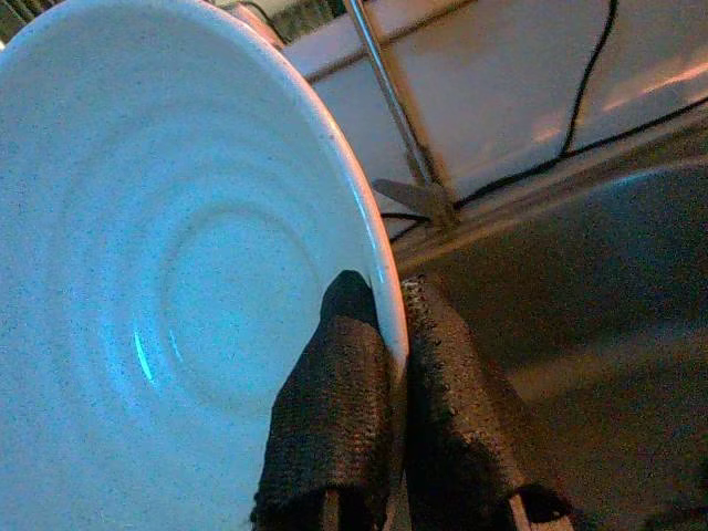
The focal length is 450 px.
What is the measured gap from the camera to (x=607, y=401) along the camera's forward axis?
0.395 metres

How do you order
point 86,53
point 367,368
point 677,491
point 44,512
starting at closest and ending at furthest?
point 367,368
point 86,53
point 44,512
point 677,491

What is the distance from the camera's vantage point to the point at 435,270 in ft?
1.375

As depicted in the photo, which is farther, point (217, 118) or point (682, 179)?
point (682, 179)

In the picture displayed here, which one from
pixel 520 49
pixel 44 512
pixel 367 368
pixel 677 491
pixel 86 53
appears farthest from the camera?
pixel 520 49

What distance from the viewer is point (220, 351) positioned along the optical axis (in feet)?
0.471

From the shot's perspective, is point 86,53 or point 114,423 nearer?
point 86,53

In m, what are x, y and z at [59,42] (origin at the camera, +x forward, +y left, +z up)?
(0.111, 0.073, 0.055)

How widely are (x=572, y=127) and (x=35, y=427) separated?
50.1cm

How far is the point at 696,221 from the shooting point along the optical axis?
0.346 metres

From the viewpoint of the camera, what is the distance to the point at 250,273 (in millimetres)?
135

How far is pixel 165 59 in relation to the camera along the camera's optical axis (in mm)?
110

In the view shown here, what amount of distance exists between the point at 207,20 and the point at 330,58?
38.9 centimetres

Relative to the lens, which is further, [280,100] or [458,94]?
[458,94]

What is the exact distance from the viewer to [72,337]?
0.498 ft

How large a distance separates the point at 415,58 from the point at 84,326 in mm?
405

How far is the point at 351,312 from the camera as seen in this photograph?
0.076 meters

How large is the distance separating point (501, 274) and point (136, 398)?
1.104ft

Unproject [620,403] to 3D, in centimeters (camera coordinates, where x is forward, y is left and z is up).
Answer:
(38.8, -23.5, -12.4)

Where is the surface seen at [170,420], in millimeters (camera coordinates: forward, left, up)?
(148, 60, -53)

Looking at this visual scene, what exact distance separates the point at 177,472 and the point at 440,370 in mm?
115

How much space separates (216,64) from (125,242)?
3.00 inches

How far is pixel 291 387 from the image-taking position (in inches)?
2.56
